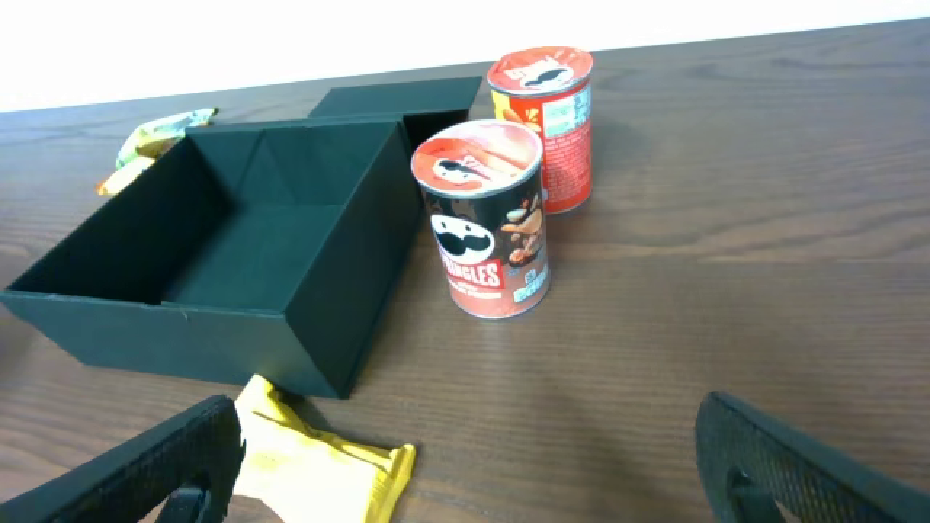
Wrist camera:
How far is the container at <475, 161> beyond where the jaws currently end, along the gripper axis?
0.177 metres.
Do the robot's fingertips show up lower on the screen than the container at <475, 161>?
Yes.
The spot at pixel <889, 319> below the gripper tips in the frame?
No.
